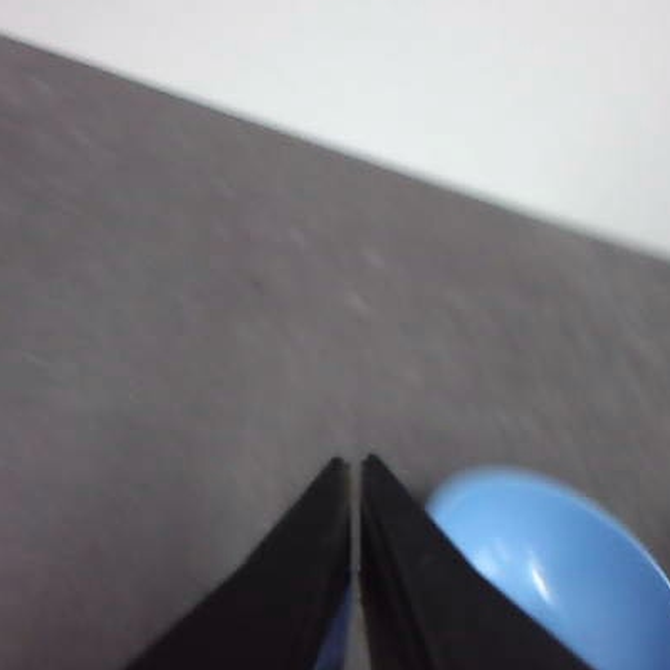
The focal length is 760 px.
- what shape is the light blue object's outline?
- rounded, like an oval
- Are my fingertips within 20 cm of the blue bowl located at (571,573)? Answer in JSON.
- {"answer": false}
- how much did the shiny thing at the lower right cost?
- i can't tell what it cost from a photo.
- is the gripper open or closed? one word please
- closed
